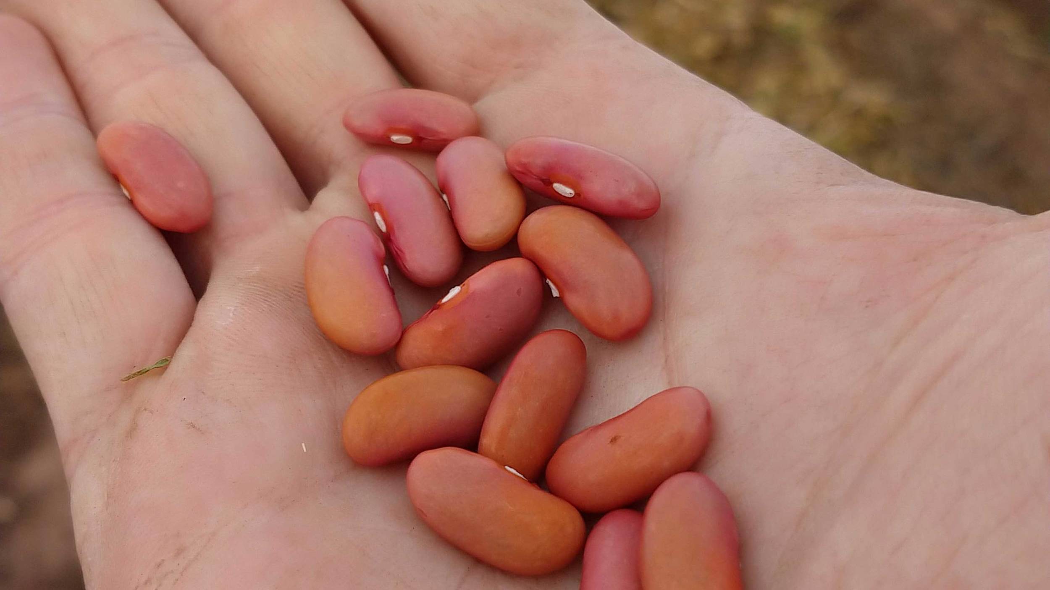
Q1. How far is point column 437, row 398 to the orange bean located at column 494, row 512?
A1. 1.4 cm.

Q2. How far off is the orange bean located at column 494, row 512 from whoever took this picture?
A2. 10.5 cm.

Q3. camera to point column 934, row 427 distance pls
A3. 9.8 cm.

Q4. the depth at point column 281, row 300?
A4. 12.3 cm.

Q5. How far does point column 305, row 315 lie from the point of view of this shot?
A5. 12.3 cm.

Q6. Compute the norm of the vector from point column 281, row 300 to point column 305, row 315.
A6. 0.3 cm.

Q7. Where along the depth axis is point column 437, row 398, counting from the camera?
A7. 11.4 cm.

